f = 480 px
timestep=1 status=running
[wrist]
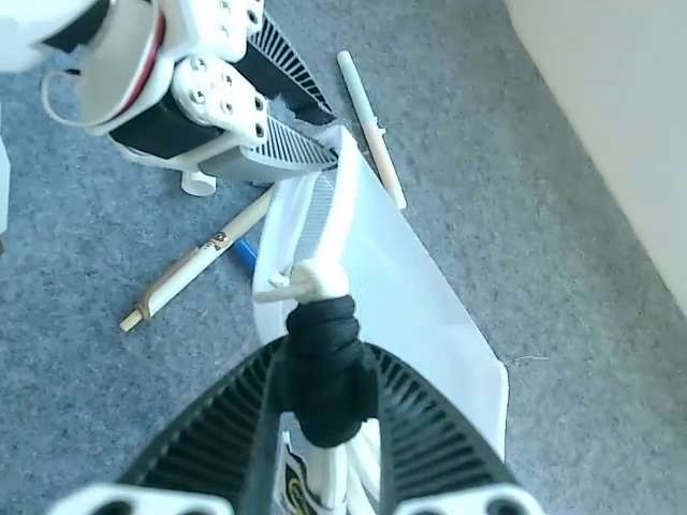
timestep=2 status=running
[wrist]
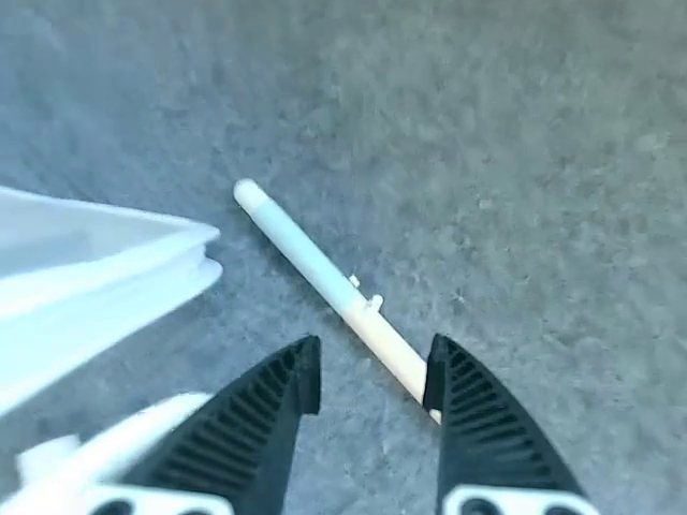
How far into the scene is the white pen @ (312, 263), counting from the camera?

19.6 cm

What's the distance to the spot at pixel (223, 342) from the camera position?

19.6 cm

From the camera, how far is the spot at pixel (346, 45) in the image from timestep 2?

23.3 cm

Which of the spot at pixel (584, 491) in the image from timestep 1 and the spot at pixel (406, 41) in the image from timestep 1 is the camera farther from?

The spot at pixel (406, 41) in the image from timestep 1

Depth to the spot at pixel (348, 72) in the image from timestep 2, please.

22.9 cm

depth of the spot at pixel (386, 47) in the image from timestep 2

23.2 cm

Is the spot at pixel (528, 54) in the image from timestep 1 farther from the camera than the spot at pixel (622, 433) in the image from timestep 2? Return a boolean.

True

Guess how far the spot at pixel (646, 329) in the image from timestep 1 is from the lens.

43.9 cm

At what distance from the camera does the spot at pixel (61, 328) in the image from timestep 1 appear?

24.0 cm

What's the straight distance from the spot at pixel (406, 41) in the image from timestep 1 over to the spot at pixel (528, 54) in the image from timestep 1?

16.1 cm

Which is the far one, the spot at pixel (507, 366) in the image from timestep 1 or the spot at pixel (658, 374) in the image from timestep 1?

The spot at pixel (658, 374) in the image from timestep 1

